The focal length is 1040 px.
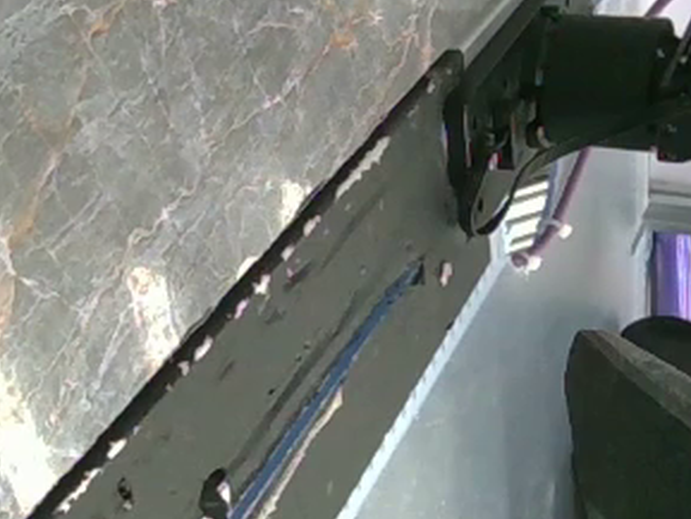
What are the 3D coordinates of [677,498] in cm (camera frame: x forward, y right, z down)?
(11.1, 3.4, 2.5)

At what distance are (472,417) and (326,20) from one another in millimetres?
252

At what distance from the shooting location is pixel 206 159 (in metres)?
0.277

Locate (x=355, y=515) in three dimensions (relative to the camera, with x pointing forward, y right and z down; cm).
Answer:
(40.0, 0.3, 9.8)

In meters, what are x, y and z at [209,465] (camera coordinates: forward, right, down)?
(0.301, -0.040, 0.060)

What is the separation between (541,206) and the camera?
55.4cm

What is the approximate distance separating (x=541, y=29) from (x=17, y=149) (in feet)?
1.062

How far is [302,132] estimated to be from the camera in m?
0.323

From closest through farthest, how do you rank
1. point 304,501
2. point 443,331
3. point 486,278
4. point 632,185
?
point 304,501 → point 443,331 → point 486,278 → point 632,185

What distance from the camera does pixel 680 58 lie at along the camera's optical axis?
1.472ft

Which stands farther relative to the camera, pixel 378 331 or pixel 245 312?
pixel 378 331

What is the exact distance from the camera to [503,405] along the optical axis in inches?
22.26

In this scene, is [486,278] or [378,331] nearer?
[378,331]

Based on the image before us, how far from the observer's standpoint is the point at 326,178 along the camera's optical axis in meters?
0.342

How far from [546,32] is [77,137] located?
1.004 ft

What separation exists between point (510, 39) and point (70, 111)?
280 millimetres

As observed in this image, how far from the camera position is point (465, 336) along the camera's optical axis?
19.16 inches

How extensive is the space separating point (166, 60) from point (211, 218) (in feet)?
0.159

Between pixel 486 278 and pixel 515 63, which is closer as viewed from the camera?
pixel 515 63

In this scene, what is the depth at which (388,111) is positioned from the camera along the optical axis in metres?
0.379

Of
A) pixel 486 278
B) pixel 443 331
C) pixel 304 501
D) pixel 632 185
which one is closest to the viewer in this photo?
pixel 304 501

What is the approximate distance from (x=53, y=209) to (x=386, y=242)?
185mm

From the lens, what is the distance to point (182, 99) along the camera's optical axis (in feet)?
0.859
